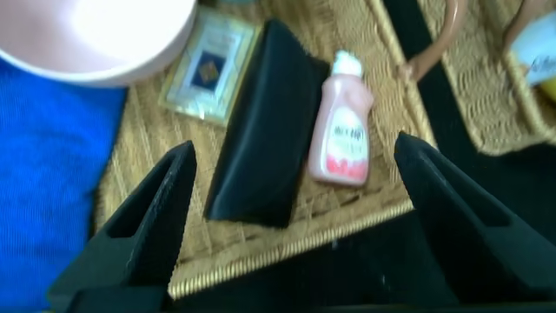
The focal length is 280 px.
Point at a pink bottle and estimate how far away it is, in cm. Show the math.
Position in the image: (339, 152)
Opposite edges: (336, 182), (352, 56)
Span in the image = sqrt((352 - 336)**2 + (182 - 56)**2) = 127 px
Physical span ~ 10.7 cm
Depth = focal length * physical span / span in the image = 280 * 10.7 / 127 = 23.6 cm
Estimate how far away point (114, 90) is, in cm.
23.9
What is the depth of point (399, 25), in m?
0.300
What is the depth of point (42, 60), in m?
0.196
